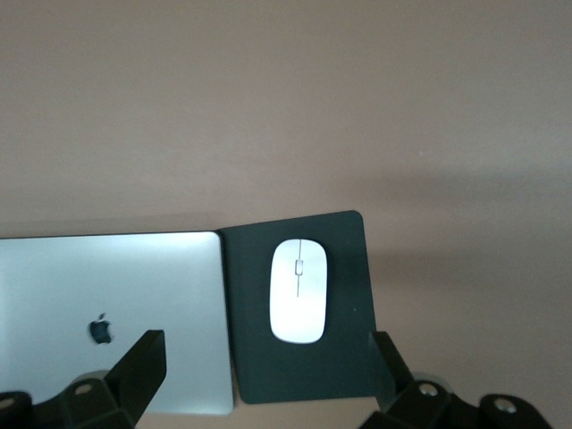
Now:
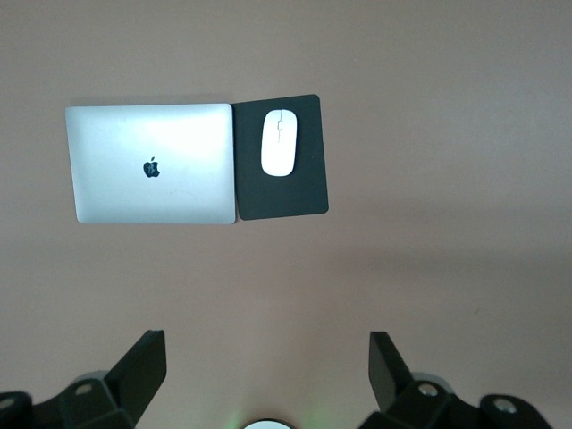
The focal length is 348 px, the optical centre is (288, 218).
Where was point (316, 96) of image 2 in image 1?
[357, 214]
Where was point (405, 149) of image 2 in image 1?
[513, 297]
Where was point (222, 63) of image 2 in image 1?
[202, 167]
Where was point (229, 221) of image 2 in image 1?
[224, 409]
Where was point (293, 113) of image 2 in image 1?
[320, 246]
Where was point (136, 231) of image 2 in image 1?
hidden
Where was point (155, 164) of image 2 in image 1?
[105, 324]
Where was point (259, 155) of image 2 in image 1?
[267, 311]
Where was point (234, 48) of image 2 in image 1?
[221, 144]
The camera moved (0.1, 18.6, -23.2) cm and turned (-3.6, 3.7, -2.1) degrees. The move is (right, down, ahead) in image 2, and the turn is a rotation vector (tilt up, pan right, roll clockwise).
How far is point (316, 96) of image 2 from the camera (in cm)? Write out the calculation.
Same point in image 1: (357, 214)
Lens distortion: small
With the camera's turn undone = (357, 214) rotated by (3.6, -3.7, 2.1) degrees = (335, 194)
Parallax in y = 194 − 96 = 98 px
Pixels from centre = 194 − 218 = -24 px
Depth = (focal length × move down − pixels from centre × move ahead) ÷ parallax = (348 × 18.6 − (-24) × (-23.2)) ÷ 98 = (6472.8 − 556.8) ÷ 98 = 5916 ÷ 98 = 60.4 cm
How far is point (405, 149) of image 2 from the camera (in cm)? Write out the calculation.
Same point in image 1: (513, 297)
Lens distortion: small
With the camera's turn undone = (513, 297) rotated by (3.6, -3.7, 2.1) degrees = (477, 279)
Parallax in y = 279 − 149 = 130 px
Pixels from centre = 279 − 218 = 61 px
Depth = (focal length × move down − pixels from centre × move ahead) ÷ parallax = (348 × 18.6 − 61 × (-23.2)) ÷ 130 = (6472.8 − (-1415.2)) ÷ 130 = 7888 ÷ 130 = 60.7 cm
